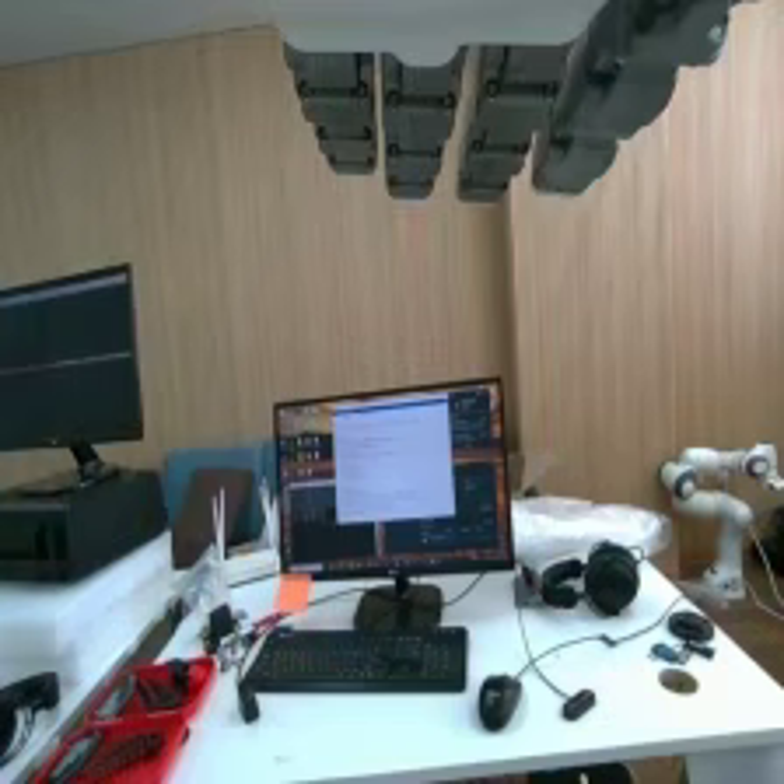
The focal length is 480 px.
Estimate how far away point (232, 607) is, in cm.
122.6
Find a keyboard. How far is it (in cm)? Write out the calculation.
Location: (351, 659)
Edge pixels: (253, 663), (463, 659)
Size in the image = √((463 − 253)² + (663 − 659)²) = 210 px
Actual size ≈ 42.6 cm
Distance = focal length × actual size ÷ size in the image = 480 × 42.6 ÷ 210 = 97.4 cm
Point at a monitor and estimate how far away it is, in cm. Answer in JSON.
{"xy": [393, 474], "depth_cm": 108.9}
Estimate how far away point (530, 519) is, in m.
1.11
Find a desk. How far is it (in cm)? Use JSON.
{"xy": [393, 719], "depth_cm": 82.0}
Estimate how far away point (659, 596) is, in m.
1.04
